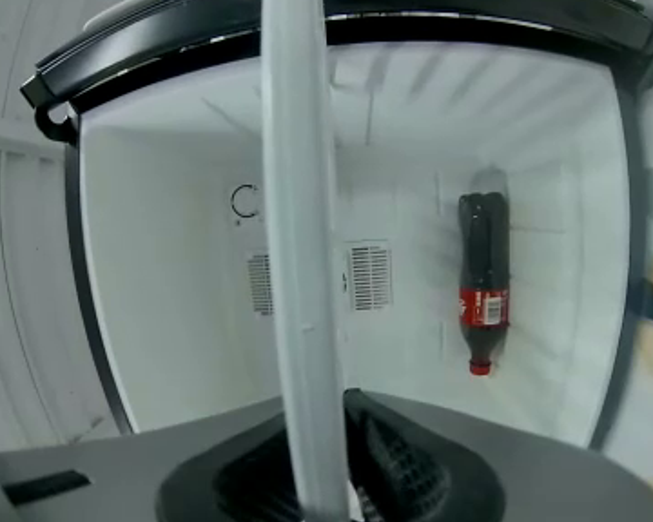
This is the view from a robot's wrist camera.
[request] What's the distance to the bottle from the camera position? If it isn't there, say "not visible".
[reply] That's 29.8 cm.
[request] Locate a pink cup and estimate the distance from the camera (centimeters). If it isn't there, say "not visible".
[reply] not visible
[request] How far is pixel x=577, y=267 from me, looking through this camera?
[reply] 18.9 cm or so.
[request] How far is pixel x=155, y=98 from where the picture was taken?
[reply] About 16.0 cm from the camera.
